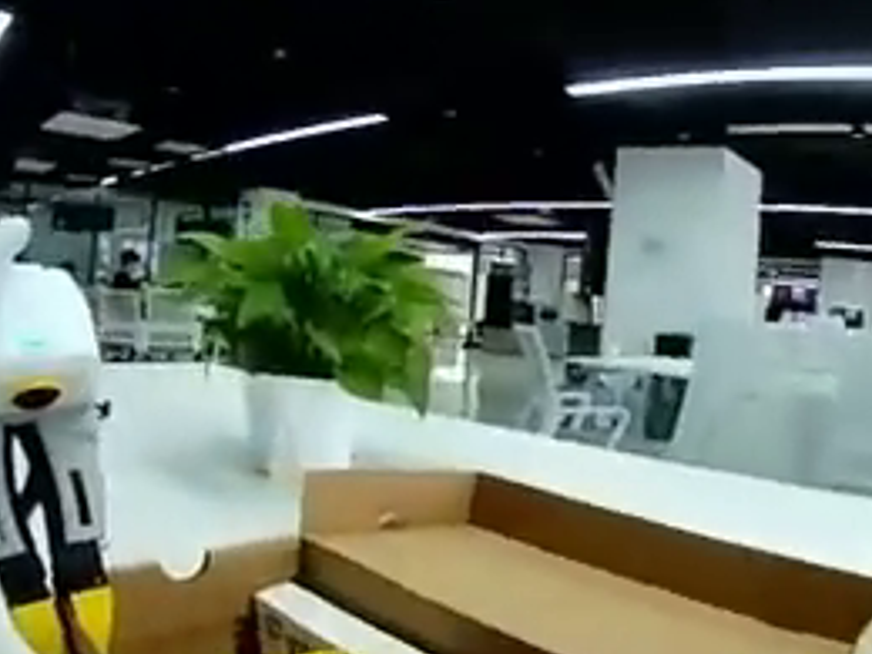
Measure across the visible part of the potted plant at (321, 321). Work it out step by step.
Physical span ~ 25.4 cm
Edge pixels: (236, 364), (425, 270)
Span in pixels = sqrt((425 - 236)**2 + (364 - 270)**2) = 211 px
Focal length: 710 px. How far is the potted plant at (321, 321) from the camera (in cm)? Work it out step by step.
Distance from the camera = focal length * physical span / span in pixels = 710 * 25.4 / 211 = 85.5 cm
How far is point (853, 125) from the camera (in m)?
4.131
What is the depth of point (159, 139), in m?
4.871
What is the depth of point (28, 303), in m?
0.233
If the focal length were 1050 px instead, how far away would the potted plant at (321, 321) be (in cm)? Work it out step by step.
Distance from the camera = focal length * physical span / span in pixels = 1050 * 25.4 / 211 = 126.4 cm
